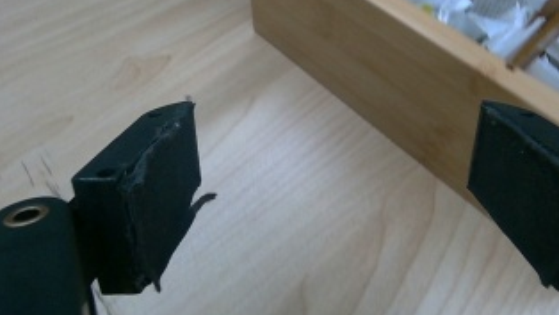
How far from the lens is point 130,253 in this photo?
7.7 cm

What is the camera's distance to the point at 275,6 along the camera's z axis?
0.22m

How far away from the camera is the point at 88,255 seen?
0.07 metres

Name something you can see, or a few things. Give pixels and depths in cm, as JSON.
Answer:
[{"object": "box wall", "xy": [378, 47], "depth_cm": 17.2}]

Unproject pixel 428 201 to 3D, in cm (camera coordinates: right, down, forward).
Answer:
(7.5, 2.2, 19.0)

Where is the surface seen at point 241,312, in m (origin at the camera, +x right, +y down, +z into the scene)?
(-0.016, 0.065, 0.169)

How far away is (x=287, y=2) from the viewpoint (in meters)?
0.21

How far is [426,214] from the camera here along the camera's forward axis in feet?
0.61

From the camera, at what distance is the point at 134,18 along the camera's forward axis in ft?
0.88

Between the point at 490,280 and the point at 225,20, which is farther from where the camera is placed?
the point at 225,20

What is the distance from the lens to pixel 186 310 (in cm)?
17.0

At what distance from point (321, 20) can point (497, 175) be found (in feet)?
0.43

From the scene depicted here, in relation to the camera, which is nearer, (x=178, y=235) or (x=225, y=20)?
(x=178, y=235)

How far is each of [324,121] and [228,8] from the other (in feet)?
0.39

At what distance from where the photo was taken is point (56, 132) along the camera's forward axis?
22.0 centimetres

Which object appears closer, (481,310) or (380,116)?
(481,310)

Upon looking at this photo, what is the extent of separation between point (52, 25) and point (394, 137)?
23.5 cm
